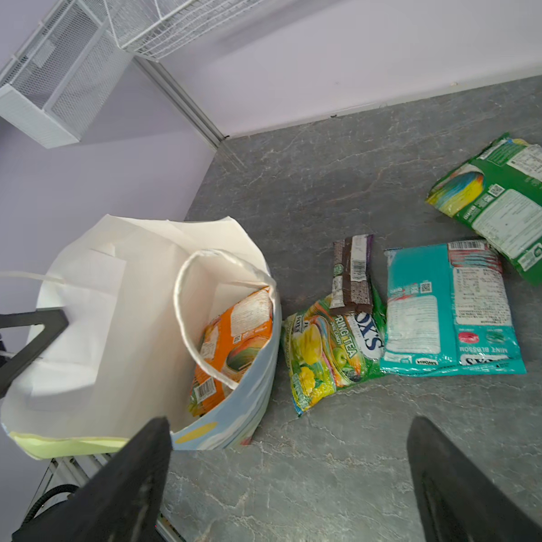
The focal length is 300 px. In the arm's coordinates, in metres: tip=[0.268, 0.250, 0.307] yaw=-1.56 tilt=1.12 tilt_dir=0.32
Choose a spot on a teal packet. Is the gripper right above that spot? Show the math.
Teal packet: at (450, 334)
Where the gripper would land: (439, 456)
Offset right in the image ≈ 0.041 m
Offset up in the image ≈ 0.101 m
Image right, in the arm's axes = (cos(yaw), sin(yaw)) = (cos(-1.56), sin(-1.56)) = (0.011, -1.000)
Image up, in the arm's axes = (-sin(yaw), cos(yaw)) = (1.000, 0.011)
Move = offset right · image right + offset up · image up = 0.041 · (0.011, -1.000) + 0.101 · (1.000, 0.011) = (0.101, -0.040) m
New position = tip + move = (0.268, 0.250) + (0.101, -0.040) = (0.369, 0.210) m
Length of the move = √(0.101² + (-0.040)²) = 0.109 m
Lined up (within 0.02 m)? 0.109 ≥ 0.02, so no
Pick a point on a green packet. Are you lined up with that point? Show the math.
Green packet: at (528, 198)
Where the gripper would land: (439, 456)
Offset right in the image ≈ 0.151 m
Offset up in the image ≈ 0.223 m
Image right, in the arm's axes = (cos(yaw), sin(yaw)) = (cos(-1.56), sin(-1.56)) = (0.011, -1.000)
Image up, in the arm's axes = (-sin(yaw), cos(yaw)) = (1.000, 0.011)
Move = offset right · image right + offset up · image up = 0.151 · (0.011, -1.000) + 0.223 · (1.000, 0.011) = (0.225, -0.149) m
New position = tip + move = (0.268, 0.250) + (0.225, -0.149) = (0.493, 0.101) m
Length of the move = √(0.225² + (-0.149)²) = 0.270 m
Lined up (within 0.02 m)? 0.270 ≥ 0.02, so no
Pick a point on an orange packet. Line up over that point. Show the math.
Orange packet: at (236, 335)
Where the gripper would land: (439, 456)
Offset right in the image ≈ -0.201 m
Offset up in the image ≈ 0.127 m
Image right, in the arm's axes = (cos(yaw), sin(yaw)) = (cos(-1.56), sin(-1.56)) = (0.011, -1.000)
Image up, in the arm's axes = (-sin(yaw), cos(yaw)) = (1.000, 0.011)
Move = offset right · image right + offset up · image up = -0.201 · (0.011, -1.000) + 0.127 · (1.000, 0.011) = (0.125, 0.202) m
New position = tip + move = (0.268, 0.250) + (0.125, 0.202) = (0.393, 0.452) m
Length of the move = √(0.125² + 0.202²) = 0.238 m
Lined up before moving (within 0.02 m)? 0.238 ≥ 0.02, so no
